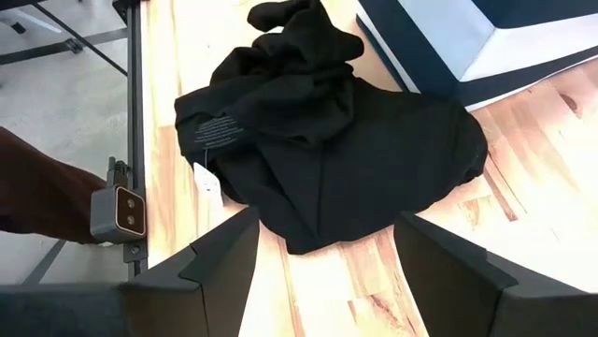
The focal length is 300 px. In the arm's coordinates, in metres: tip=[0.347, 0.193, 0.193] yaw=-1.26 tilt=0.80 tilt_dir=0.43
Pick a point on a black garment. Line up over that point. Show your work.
Black garment: at (327, 139)
Spot straight below the gripper: (337, 276)
Offset right in the picture ≈ -0.002 m
Offset up in the picture ≈ 0.124 m
Picture right, in the arm's axes = (cos(yaw), sin(yaw)) = (cos(-1.26), sin(-1.26)) = (0.306, -0.952)
Picture up, in the arm's axes = (-sin(yaw), cos(yaw)) = (0.952, 0.306)
Move = offset right × picture right + offset up × picture up = -0.002 × (0.306, -0.952) + 0.124 × (0.952, 0.306) = (0.117, 0.040) m
Goal = tip + move = (0.347, 0.193) + (0.117, 0.040) = (0.464, 0.233) m
Length of the move = √(0.117² + 0.040²) = 0.124 m
Lined up to begin with (within 0.02 m)? 0.124 ≥ 0.02, so no
